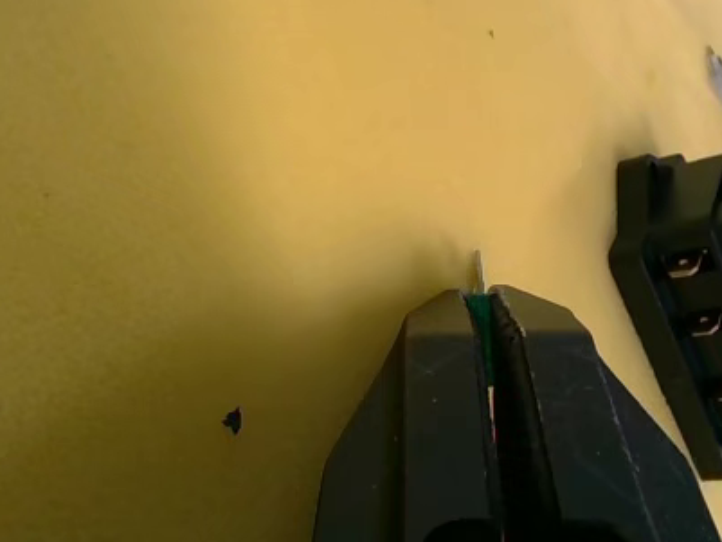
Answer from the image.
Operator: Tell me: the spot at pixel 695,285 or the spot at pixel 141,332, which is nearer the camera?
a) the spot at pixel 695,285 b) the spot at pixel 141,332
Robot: b
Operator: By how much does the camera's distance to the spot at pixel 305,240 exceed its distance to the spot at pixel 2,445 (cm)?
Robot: 2.6 cm
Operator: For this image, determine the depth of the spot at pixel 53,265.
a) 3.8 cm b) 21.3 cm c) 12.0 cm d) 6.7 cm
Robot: d
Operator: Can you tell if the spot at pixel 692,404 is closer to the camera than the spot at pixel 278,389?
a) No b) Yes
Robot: a
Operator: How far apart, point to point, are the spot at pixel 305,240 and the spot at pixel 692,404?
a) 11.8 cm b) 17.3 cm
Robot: a
